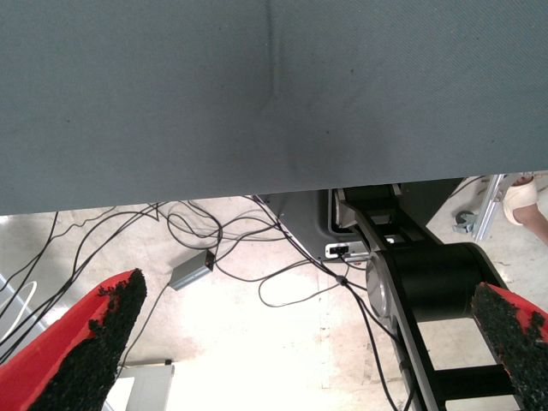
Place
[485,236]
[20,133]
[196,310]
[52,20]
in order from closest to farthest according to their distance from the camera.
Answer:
[52,20]
[20,133]
[485,236]
[196,310]

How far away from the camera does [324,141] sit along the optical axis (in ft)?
0.698

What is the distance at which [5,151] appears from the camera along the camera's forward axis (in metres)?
0.204

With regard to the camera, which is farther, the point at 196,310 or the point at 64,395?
the point at 196,310

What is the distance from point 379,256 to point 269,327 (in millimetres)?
1266

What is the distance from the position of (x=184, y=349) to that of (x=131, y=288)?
6.166ft

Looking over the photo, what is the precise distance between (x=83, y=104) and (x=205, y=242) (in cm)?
118.7

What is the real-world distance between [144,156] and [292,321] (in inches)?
61.39

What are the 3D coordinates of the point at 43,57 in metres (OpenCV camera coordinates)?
(-0.126, -0.080, 0.175)

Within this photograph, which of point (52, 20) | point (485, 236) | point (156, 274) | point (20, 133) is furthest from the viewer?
point (156, 274)

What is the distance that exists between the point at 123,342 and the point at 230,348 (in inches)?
72.32

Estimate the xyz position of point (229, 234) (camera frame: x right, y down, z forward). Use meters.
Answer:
(-0.198, 0.101, 1.327)

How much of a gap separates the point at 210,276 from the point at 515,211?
1.255 meters

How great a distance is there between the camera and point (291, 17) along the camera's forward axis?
17.1 centimetres

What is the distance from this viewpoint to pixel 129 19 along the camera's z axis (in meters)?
0.167

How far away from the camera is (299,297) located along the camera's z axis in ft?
5.077

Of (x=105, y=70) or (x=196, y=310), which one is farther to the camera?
(x=196, y=310)

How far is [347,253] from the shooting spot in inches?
38.99

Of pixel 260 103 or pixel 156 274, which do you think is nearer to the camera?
pixel 260 103

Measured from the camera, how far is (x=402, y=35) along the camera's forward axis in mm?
179

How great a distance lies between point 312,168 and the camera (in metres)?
0.223

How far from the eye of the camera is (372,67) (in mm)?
188

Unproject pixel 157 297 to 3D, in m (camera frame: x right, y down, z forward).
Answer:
(-0.562, 0.407, 1.520)
